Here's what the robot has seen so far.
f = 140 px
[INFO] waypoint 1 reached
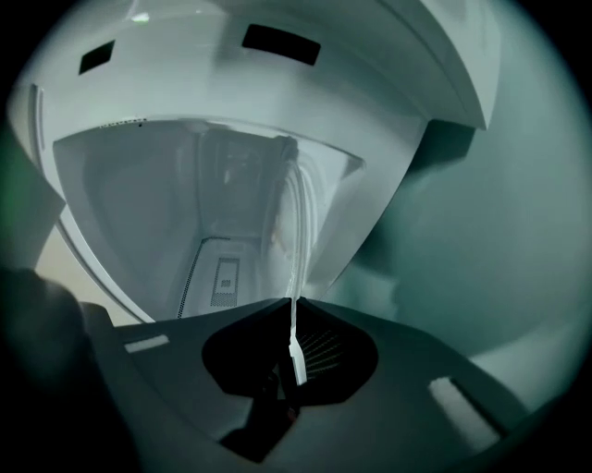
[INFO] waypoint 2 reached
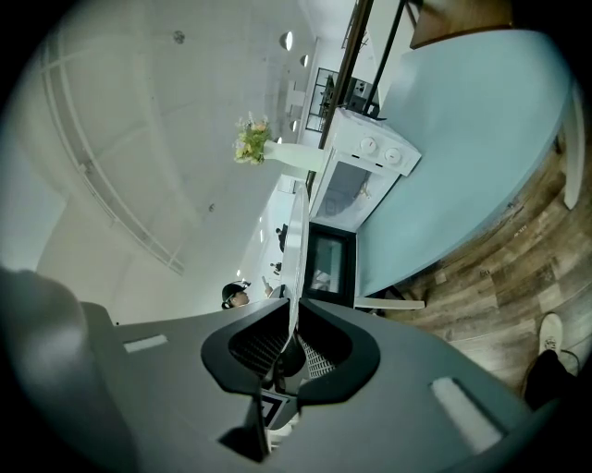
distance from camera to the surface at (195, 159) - 93.8 inches
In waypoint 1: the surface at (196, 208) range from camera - 11.2 inches
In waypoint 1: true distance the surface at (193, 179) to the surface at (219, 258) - 7.8 inches
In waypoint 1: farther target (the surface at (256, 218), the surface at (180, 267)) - The surface at (256, 218)
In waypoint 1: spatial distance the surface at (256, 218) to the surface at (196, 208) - 5.9 inches
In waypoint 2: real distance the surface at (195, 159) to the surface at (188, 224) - 58.4 inches
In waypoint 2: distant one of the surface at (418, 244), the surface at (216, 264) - The surface at (216, 264)
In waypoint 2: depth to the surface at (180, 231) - 103.5 inches
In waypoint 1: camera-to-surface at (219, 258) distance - 12.9 inches
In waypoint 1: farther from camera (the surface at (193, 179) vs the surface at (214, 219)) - The surface at (214, 219)
